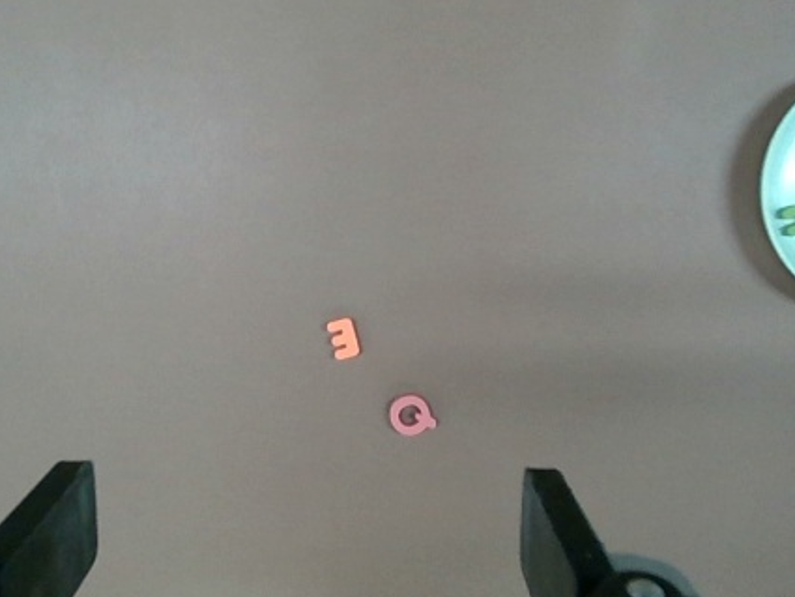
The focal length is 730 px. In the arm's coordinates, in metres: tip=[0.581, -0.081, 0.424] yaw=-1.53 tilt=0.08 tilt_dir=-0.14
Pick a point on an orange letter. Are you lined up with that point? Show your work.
Orange letter: at (343, 337)
Going straight down, the gripper lands at: (337, 302)
Gap right in the image ≈ 0.004 m
Gap up in the image ≈ -0.028 m
Image right, in the arm's axes = (cos(yaw), sin(yaw)) = (cos(-1.53), sin(-1.53)) = (0.041, -0.999)
Image up, in the arm's axes = (-sin(yaw), cos(yaw)) = (0.999, 0.041)
Move = gap right × image right + gap up × image up = 0.004 × (0.041, -0.999) + (-0.028) × (0.999, 0.041) = (-0.028, -0.005) m
Target = tip + move = (0.581, -0.081) + (-0.028, -0.005) = (0.553, -0.086) m
Length of the move = √((-0.028)² + (-0.005)²) = 0.028 m
Lined up (within 0.02 m)? 0.028 ≥ 0.02, so no
